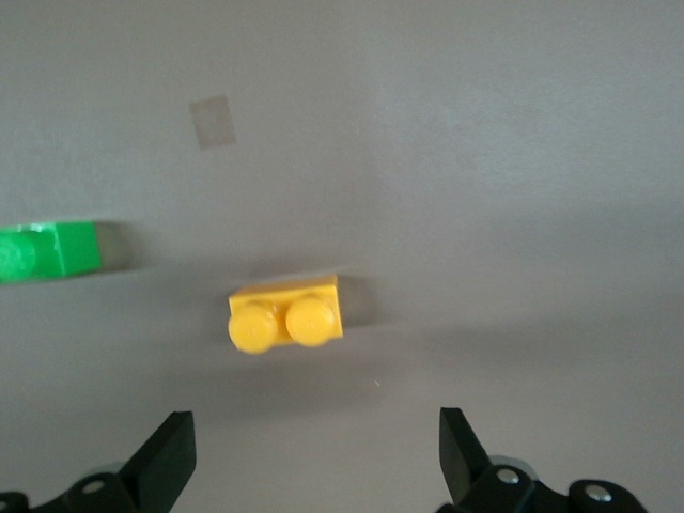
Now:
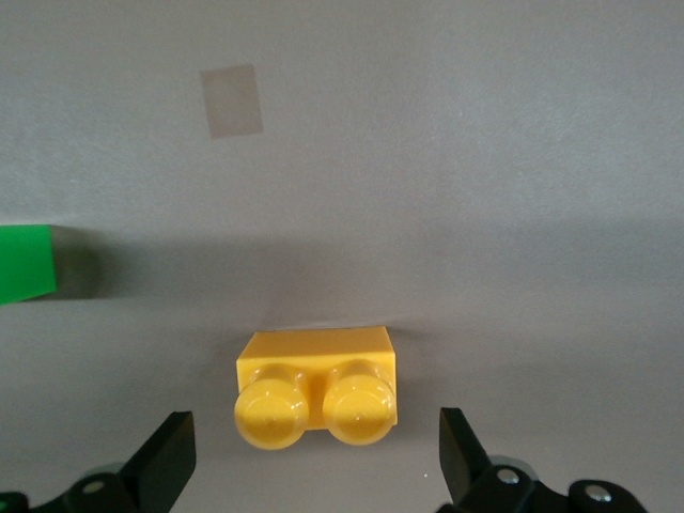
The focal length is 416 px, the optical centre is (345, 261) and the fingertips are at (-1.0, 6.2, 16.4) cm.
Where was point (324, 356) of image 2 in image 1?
[287, 291]
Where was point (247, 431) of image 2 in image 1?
[237, 340]
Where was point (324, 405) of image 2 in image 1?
[287, 320]
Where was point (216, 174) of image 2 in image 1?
[206, 175]
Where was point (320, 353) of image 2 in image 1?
[285, 290]
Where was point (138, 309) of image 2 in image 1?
[160, 275]
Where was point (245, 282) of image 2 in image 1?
[233, 249]
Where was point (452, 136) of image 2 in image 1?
[371, 133]
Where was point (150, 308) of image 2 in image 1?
[168, 273]
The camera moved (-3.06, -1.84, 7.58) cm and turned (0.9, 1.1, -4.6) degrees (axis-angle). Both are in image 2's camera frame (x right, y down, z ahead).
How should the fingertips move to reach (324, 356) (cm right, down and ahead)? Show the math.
In image 1: (287, 291)
Lens distortion: small
Corrected for the turn = (287, 291) rotated by (-0.9, -1.1, 4.6) degrees = (276, 293)
Parallax in y = 293 - 356 = -63 px
Pixels from centre = 293 - 261 = 32 px
Depth = (focal length * move down - pixels from centre * move ahead) / parallax = (416 * (-1.84) - 32 * 7.58) / (-63) = (-765.44 - 242.56) / (-63) = -1008 / (-63) = 16.0 cm
Right of the camera = (x - centre x) * depth / focal length = (324 - 345) * 16.0 / 416 = -0.8 cm
Down from the camera = (y - centre y) * depth / focal length = (356 - 261) * 16.0 / 416 = 3.7 cm
Offset = (right, down, depth) - fingertips = (-0.8, 3.7, 16.0) - (-1.0, 6.2, 16.4) = (0.2, -2.5, -0.4) cm
Is that point where the fingertips would close? no
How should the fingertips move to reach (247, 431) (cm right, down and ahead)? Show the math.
In image 1: (237, 340)
Lens distortion: small
Corrected for the turn = (237, 340) rotated by (-0.9, -1.1, 4.6) degrees = (222, 338)
Parallax in y = 338 - 431 = -93 px
Pixels from centre = 338 - 261 = 77 px
Depth = (focal length * move down - pixels from centre * move ahead) / parallax = (416 * (-1.84) - 77 * 7.58) / (-93) = (-765.44 - 583.66) / (-93) = -1349.1 / (-93) = 14.5 cm
Right of the camera = (x - centre x) * depth / focal length = (247 - 345) * 14.5 / 416 = -3.4 cm
Down from the camera = (y - centre y) * depth / focal length = (431 - 261) * 14.5 / 416 = 5.9 cm
Offset = (right, down, depth) - fingertips = (-3.4, 5.9, 14.5) - (-1.0, 6.2, 16.4) = (-2.4, -0.3, -1.9) cm
Is that point where the fingertips would close? maybe
